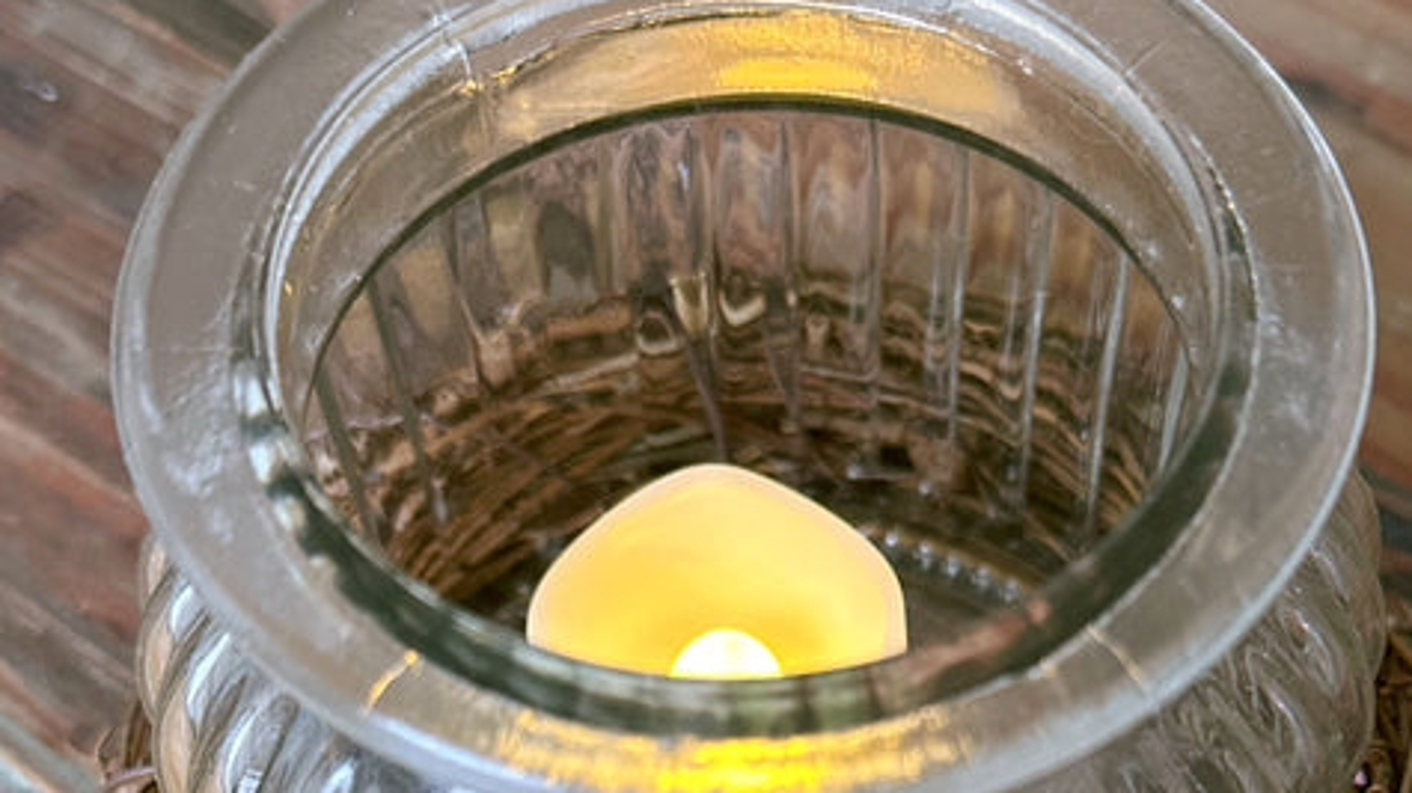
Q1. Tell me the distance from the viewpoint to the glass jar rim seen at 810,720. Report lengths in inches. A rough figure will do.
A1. approximately 11 inches

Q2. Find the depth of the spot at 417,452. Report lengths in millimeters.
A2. approximately 376 millimeters

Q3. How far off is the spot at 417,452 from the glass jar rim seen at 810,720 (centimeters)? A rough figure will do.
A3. approximately 10 centimeters

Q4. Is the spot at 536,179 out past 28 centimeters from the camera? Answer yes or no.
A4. yes

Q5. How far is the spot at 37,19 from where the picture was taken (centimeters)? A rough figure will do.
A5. approximately 44 centimeters

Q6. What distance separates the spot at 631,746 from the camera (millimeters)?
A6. approximately 293 millimeters

